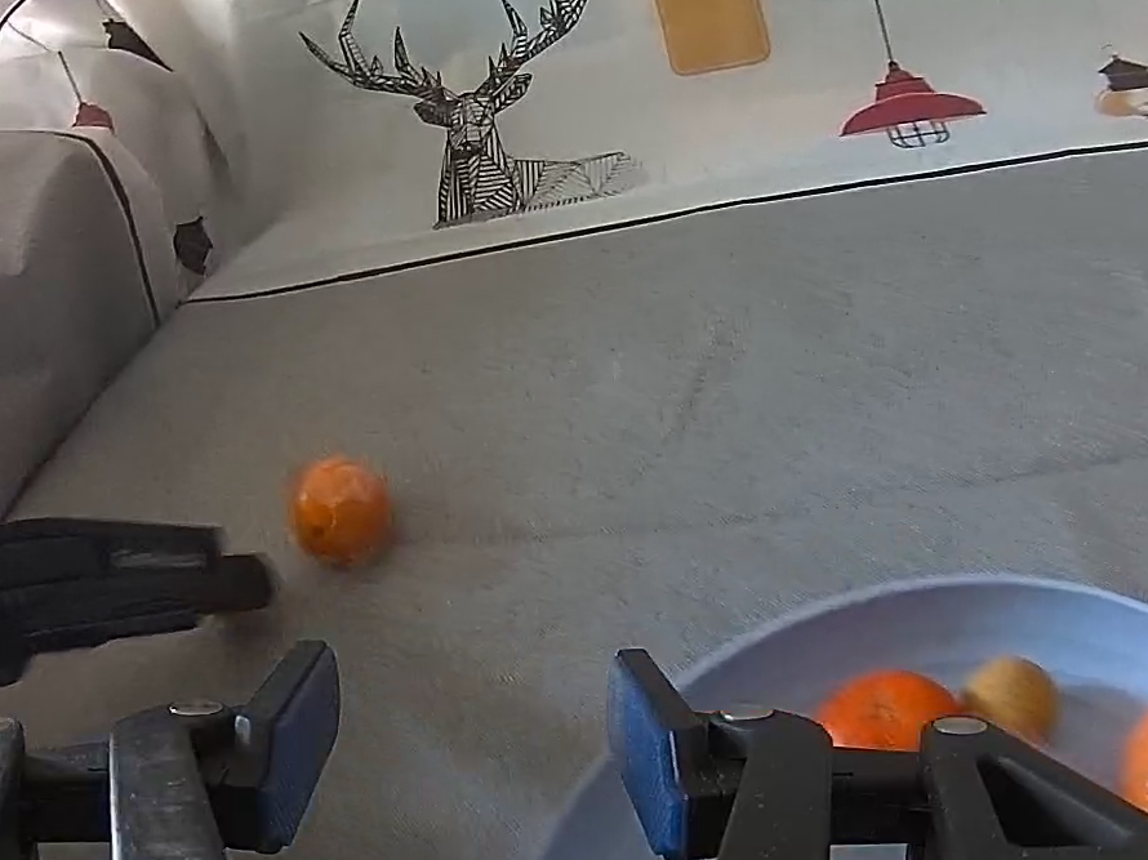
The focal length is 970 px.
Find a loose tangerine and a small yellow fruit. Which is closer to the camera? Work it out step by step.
Loose tangerine: at (339, 509), depth ≈ 34.0 cm
Small yellow fruit: at (1013, 695), depth ≈ 19.9 cm
Compare the depths: 19.9 < 34.0
Answer: small yellow fruit
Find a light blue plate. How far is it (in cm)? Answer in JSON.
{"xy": [1089, 655], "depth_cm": 20.4}
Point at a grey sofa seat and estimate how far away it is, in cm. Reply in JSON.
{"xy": [870, 377], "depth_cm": 33.6}
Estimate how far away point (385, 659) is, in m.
0.316
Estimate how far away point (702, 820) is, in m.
0.092
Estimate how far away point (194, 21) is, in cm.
58.1
